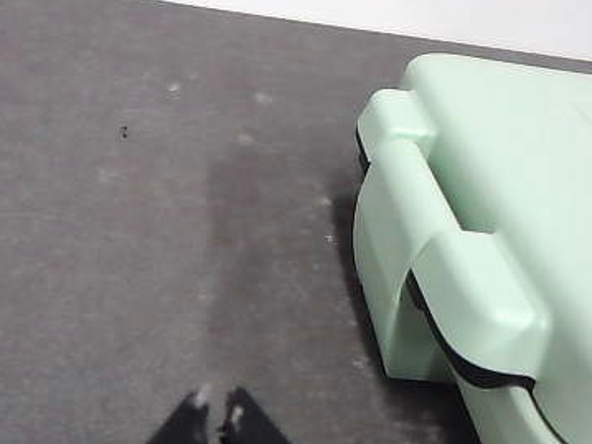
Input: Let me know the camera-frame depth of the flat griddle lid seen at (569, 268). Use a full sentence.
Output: The camera sees the flat griddle lid seen at (569, 268) at a depth of 24.1 centimeters.
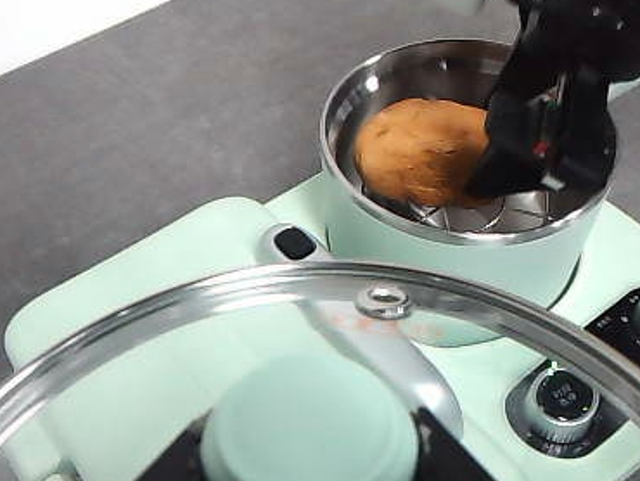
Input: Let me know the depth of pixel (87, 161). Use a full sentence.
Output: The camera sees pixel (87, 161) at a depth of 61.9 centimeters.
